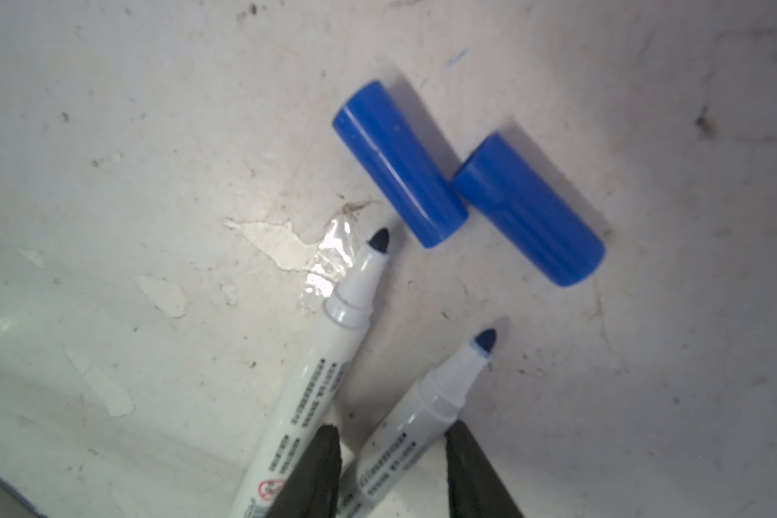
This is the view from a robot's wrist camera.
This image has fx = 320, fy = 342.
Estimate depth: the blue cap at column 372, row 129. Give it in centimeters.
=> 6.6 centimeters
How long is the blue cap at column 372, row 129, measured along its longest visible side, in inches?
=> 1.3 inches
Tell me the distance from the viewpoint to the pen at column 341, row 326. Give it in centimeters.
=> 7.8 centimeters
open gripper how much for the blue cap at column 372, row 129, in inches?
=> 0.5 inches
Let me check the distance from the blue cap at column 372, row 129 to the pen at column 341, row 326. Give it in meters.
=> 0.043 meters
